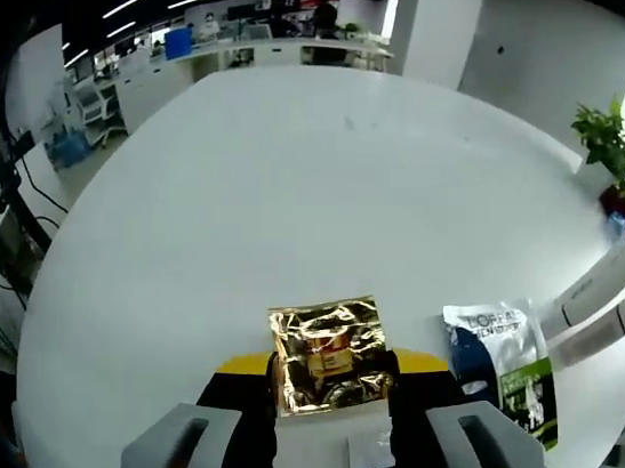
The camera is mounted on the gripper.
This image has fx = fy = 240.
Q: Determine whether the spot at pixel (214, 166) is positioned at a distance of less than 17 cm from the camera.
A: no
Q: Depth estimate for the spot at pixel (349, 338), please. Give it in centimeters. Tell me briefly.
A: Looking through the camera, the spot at pixel (349, 338) is about 12.2 cm away.
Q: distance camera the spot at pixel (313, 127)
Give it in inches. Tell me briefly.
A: In this image, the depth of the spot at pixel (313, 127) is roughly 13.5 in.
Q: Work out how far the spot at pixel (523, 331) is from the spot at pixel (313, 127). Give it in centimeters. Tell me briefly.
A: From the spot at pixel (523, 331) to the spot at pixel (313, 127) it is 36.9 cm.
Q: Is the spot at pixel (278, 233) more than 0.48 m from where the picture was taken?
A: no
